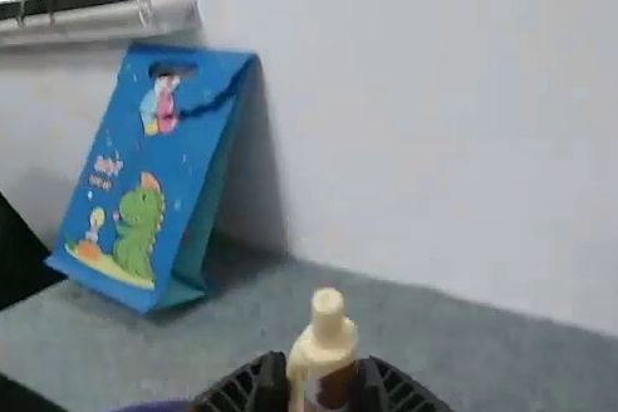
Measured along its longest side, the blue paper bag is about 26 cm.
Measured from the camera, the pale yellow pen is 11 cm away.
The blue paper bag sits 55 cm from the camera.
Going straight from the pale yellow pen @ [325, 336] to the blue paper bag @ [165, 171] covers 48 cm.
